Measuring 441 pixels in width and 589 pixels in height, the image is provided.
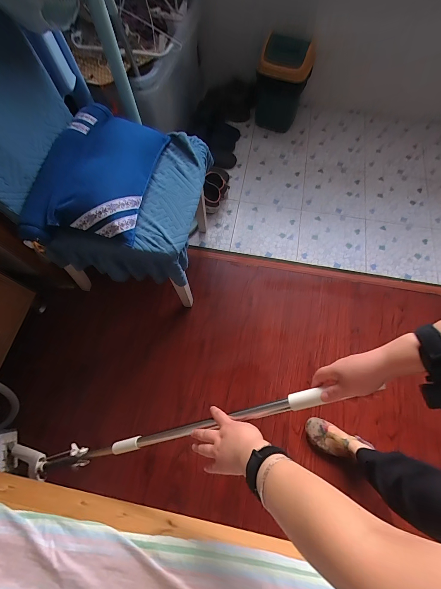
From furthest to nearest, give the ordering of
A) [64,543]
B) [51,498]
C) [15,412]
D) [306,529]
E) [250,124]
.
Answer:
[250,124] → [15,412] → [51,498] → [64,543] → [306,529]

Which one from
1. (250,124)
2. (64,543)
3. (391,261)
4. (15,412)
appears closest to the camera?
(64,543)

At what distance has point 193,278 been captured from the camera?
1.177 metres

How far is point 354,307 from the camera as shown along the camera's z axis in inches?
44.45

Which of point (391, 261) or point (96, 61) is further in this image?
point (391, 261)

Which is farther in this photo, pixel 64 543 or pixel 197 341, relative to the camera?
pixel 197 341

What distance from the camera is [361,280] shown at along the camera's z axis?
47.09 inches

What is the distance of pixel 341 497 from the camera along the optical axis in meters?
0.277

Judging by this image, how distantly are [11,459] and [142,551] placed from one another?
0.706 metres

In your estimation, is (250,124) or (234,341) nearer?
(234,341)

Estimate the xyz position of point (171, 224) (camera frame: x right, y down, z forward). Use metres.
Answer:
(-0.137, -0.194, 0.764)

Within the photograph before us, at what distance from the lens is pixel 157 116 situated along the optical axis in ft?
3.807

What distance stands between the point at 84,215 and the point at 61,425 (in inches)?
38.13

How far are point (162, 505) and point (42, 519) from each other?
0.474 m

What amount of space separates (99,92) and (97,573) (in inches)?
54.14

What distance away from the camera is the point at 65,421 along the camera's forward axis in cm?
117.8

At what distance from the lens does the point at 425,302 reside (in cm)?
114.4

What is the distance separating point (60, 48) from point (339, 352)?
1.406 meters

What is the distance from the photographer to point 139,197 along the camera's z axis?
751 millimetres

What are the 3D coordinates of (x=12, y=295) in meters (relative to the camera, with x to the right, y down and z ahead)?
(-0.742, 0.004, 0.977)

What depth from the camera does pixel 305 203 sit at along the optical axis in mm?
1368

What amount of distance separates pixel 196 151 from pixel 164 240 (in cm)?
35.1

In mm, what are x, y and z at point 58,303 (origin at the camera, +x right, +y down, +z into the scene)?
(-701, 40, 1189)
